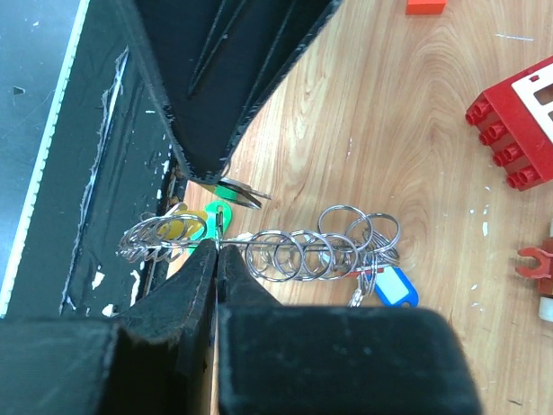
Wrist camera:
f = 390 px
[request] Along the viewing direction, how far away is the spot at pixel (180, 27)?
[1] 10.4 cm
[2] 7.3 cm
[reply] 1
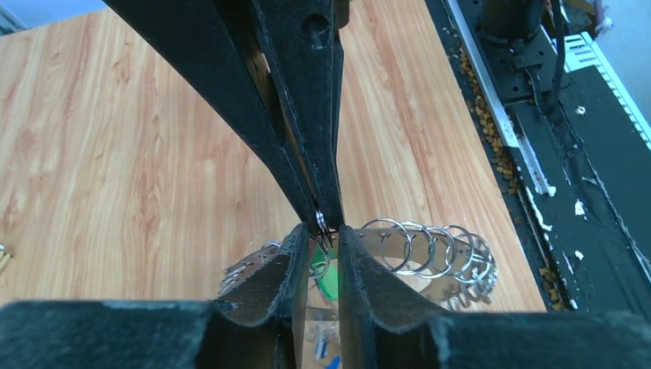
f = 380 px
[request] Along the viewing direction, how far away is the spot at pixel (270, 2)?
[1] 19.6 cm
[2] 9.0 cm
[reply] 2
